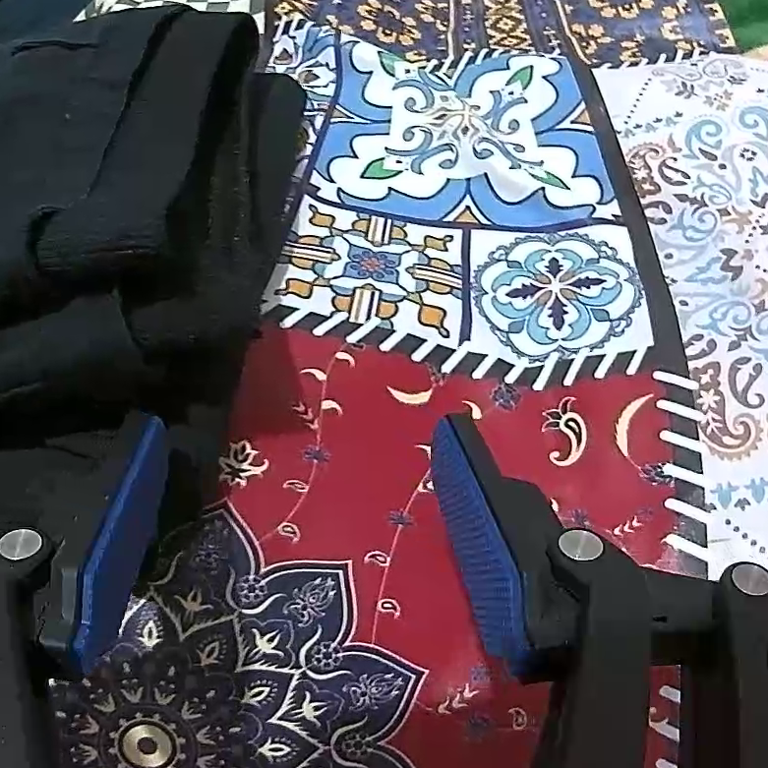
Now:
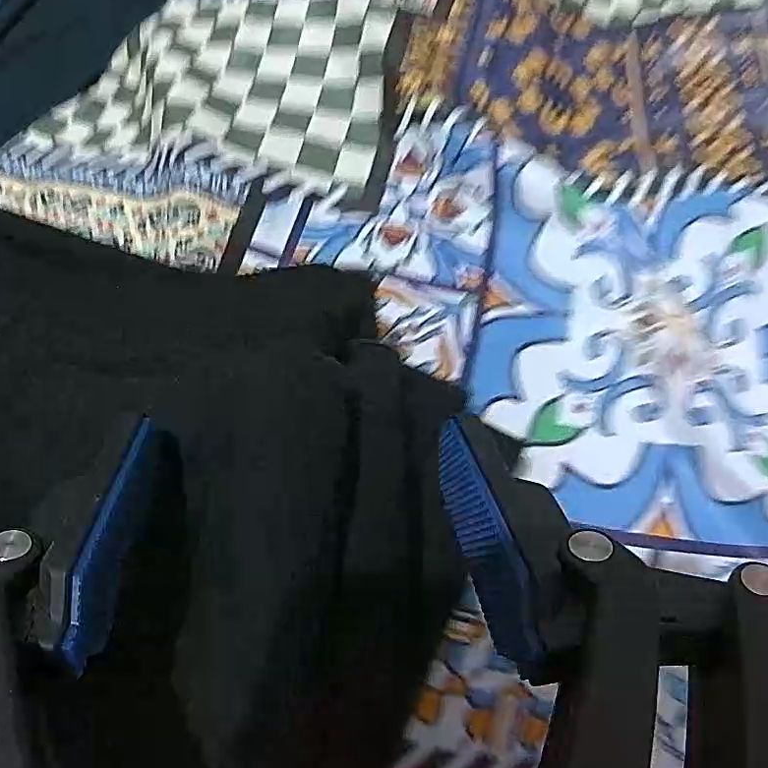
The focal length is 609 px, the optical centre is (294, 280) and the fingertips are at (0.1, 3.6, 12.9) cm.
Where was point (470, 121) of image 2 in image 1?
[321, 25]
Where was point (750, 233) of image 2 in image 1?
[522, 71]
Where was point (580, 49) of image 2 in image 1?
[413, 0]
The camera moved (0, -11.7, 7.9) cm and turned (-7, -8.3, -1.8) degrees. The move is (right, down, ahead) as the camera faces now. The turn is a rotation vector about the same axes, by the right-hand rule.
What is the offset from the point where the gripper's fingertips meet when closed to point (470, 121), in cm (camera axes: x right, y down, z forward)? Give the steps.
In image 1: (321, 25)
Lens distortion: too large to triangulate
Estimated depth ≈ 21.0 cm
Right of the camera ≈ 6.4 cm
Down from the camera ≈ -5.8 cm
Offset = (right, down, depth) − fingertips = (6.4, -5.8, 21.0) − (0.1, 3.6, 12.9) = (6.3, -9.4, 8.1) cm
Would closing now pinch that exact spot? no
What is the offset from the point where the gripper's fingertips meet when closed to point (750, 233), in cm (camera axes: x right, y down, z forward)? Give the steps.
In image 1: (522, 71)
Lens distortion: too large to triangulate
Estimated depth ≈ 16.5 cm
Right of the camera ≈ 15.7 cm
Down from the camera ≈ -1.6 cm
Offset = (right, down, depth) − fingertips = (15.7, -1.6, 16.5) − (0.1, 3.6, 12.9) = (15.6, -5.2, 3.6) cm
Would closing now pinch that exact spot? no
